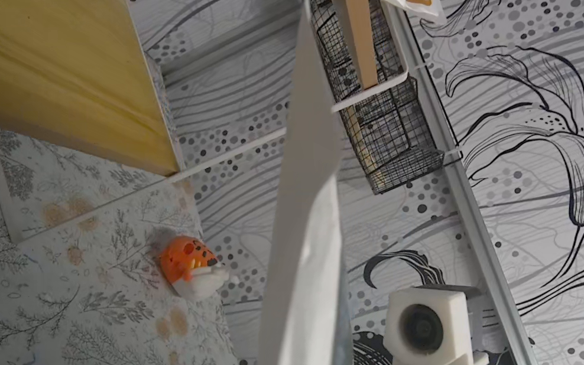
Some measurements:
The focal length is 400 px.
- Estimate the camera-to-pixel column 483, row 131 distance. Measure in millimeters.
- 699 mm
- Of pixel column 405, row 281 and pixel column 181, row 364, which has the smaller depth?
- pixel column 181, row 364
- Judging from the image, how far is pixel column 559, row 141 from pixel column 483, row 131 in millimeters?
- 120 mm
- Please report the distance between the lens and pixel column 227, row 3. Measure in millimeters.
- 767 mm
